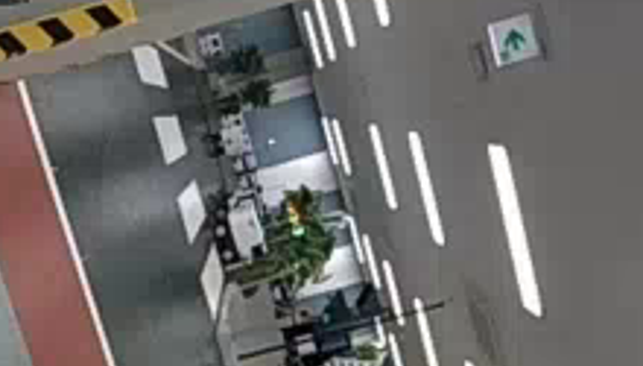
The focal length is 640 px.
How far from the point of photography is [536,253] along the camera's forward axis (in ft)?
14.819

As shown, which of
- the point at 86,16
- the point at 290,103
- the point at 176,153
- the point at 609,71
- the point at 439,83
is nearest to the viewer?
the point at 86,16

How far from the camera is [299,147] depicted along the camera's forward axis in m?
9.887

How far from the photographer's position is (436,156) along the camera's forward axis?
638.0 centimetres

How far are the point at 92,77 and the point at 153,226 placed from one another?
4.755 feet

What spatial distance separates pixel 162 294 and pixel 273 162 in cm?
501.4

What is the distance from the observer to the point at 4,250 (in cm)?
253.7

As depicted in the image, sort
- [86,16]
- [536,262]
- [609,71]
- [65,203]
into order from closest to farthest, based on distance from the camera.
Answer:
[86,16]
[609,71]
[65,203]
[536,262]

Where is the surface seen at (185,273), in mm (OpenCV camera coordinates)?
(-1387, 920, 6342)

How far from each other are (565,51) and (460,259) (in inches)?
142.32

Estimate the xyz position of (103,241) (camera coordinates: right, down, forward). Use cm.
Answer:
(-136.8, 36.7, 387.2)

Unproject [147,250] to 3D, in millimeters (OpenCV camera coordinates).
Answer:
(-1412, 545, 5028)

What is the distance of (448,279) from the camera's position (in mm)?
7241

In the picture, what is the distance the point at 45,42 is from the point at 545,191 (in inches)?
119.36

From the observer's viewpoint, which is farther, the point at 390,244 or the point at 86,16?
the point at 390,244

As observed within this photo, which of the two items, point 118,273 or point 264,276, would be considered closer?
point 118,273

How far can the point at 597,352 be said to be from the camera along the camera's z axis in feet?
13.062

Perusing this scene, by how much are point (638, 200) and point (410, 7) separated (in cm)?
329.2

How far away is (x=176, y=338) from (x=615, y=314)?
10.691ft

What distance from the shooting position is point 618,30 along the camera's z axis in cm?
279.0

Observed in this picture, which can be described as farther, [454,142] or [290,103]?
[290,103]

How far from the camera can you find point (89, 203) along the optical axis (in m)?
3.811

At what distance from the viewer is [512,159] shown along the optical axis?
14.470 feet
